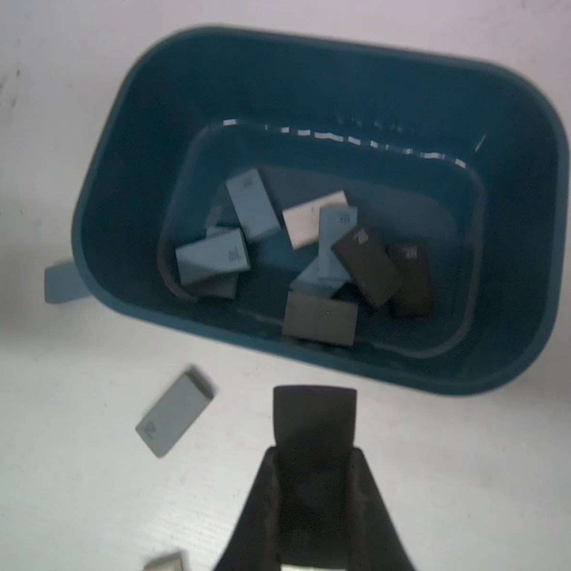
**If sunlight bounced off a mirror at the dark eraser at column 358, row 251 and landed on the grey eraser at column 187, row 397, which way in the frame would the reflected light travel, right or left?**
left

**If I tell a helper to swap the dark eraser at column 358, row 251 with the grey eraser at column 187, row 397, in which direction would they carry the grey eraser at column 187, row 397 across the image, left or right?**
right

